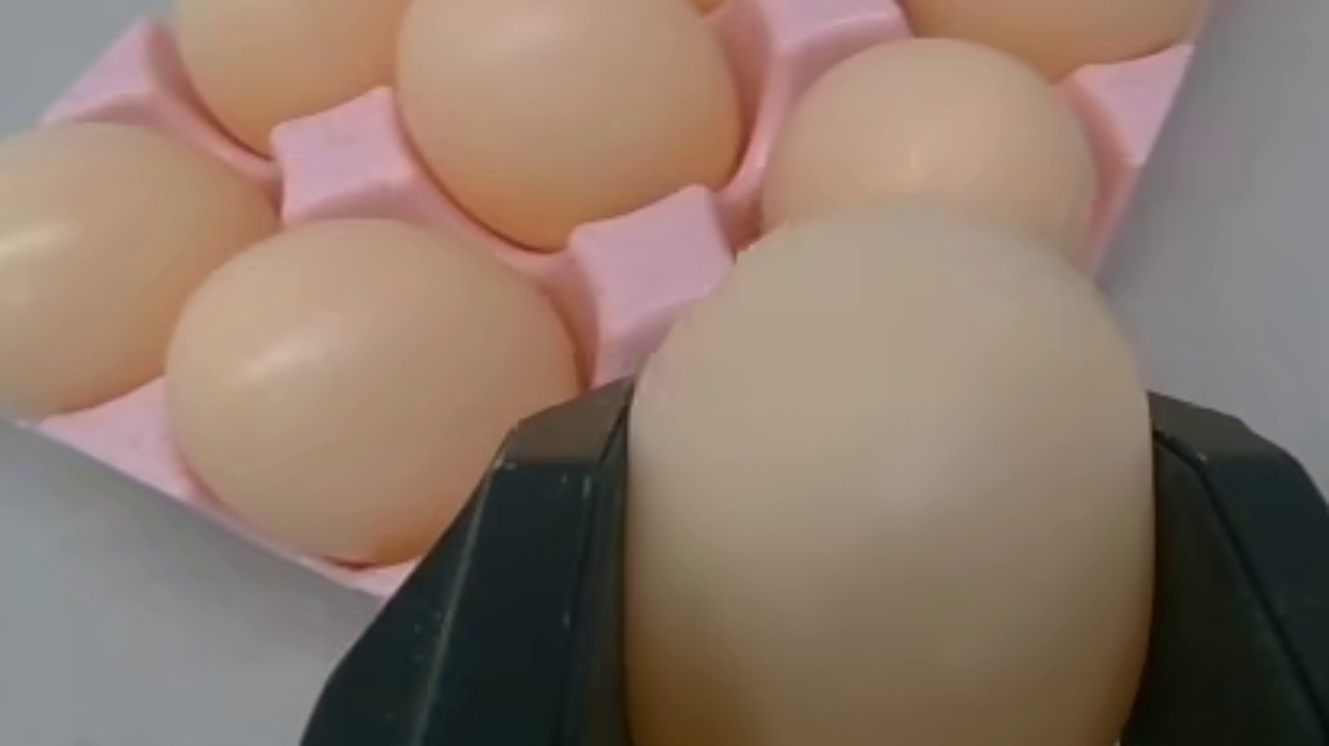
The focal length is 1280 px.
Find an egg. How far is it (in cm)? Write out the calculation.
Pixel: (355, 368)
Endpoints: (229, 506), (475, 248)
Apparent size = sqrt((475 - 229)^2 + (506 - 248)^2) = 356 px
Physical size ≈ 3.5 cm
Depth = focal length * physical size / apparent size = 1280 * 3.5 / 356 = 12.6 cm
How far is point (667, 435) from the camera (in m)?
0.083
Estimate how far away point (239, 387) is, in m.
0.119
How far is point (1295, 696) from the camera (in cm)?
6.5
